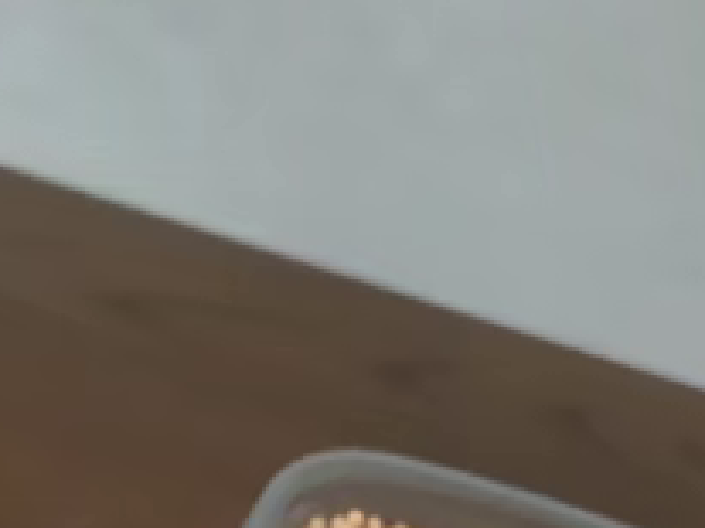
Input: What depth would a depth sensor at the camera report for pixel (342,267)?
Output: Approximately 0.648 meters
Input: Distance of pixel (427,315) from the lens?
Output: Approximately 0.623 meters
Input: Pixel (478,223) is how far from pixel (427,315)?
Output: Approximately 0.060 meters
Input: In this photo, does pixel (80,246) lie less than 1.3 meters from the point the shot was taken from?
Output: Yes
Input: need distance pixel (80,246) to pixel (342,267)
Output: Approximately 0.144 meters
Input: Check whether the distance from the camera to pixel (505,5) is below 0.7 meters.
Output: Yes
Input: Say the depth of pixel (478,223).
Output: Approximately 0.627 meters
